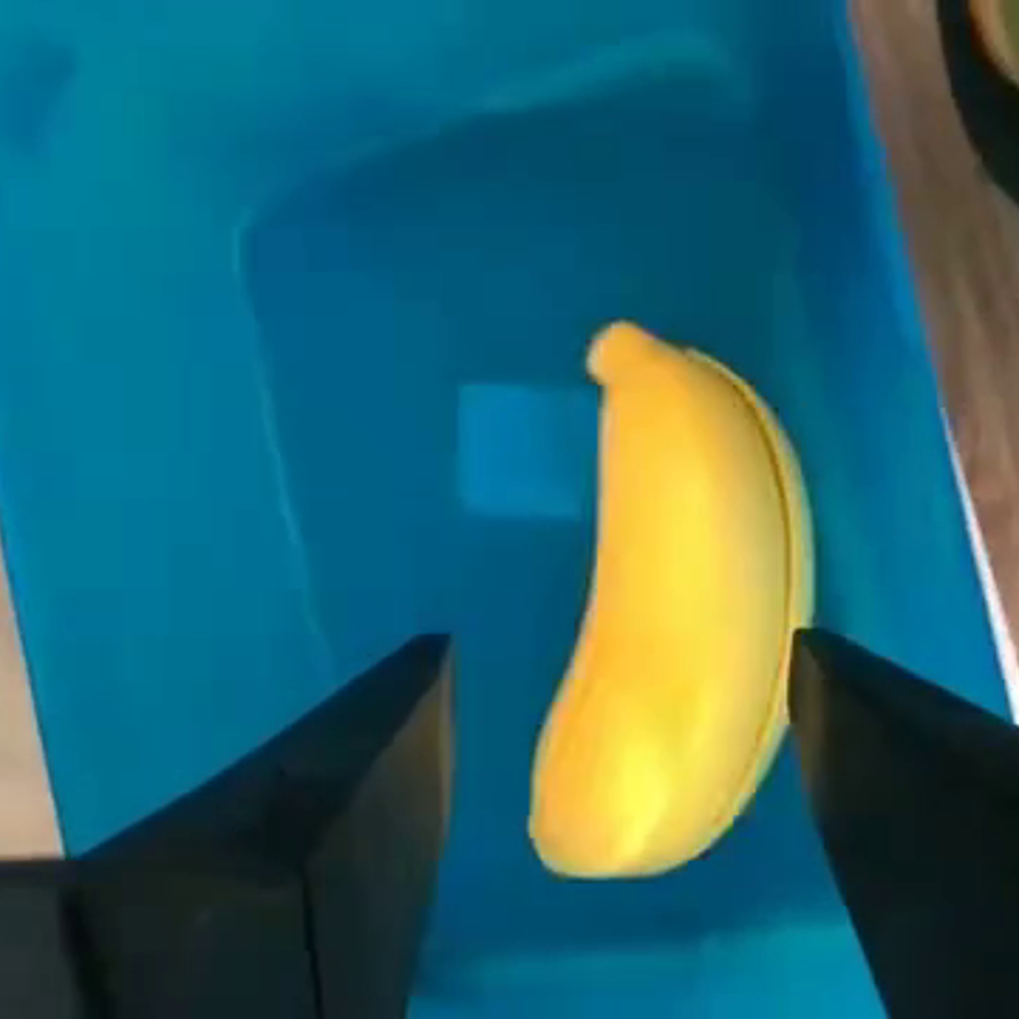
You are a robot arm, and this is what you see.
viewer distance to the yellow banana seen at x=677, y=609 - 14cm
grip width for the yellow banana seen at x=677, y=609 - 4cm
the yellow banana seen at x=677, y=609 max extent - 8cm
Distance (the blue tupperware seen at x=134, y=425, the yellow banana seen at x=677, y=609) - 10cm
